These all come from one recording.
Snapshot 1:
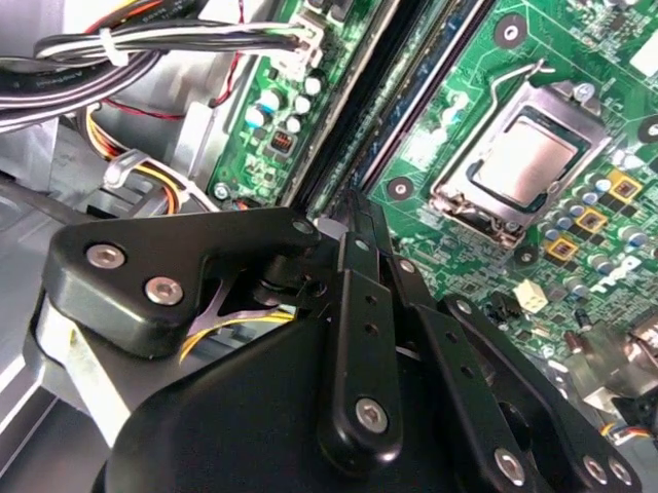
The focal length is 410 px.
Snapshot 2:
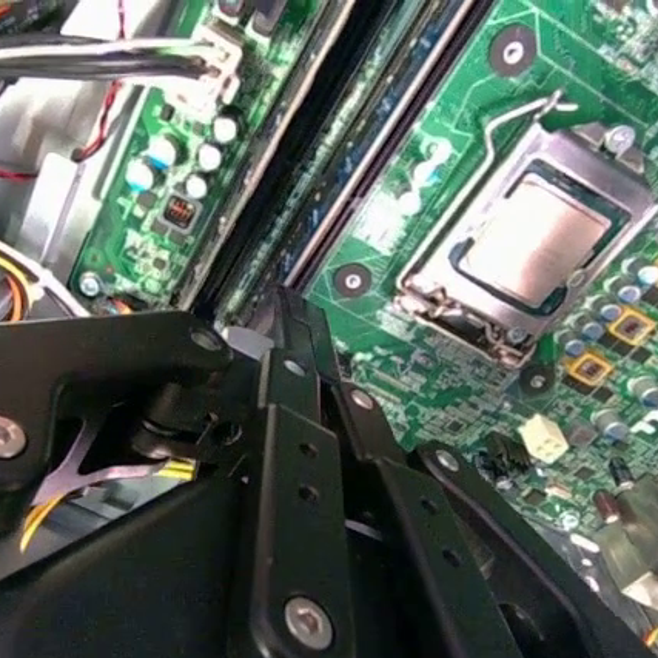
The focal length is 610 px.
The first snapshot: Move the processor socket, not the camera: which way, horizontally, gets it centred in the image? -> Left.
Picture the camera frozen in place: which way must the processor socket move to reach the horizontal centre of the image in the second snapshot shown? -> Left.
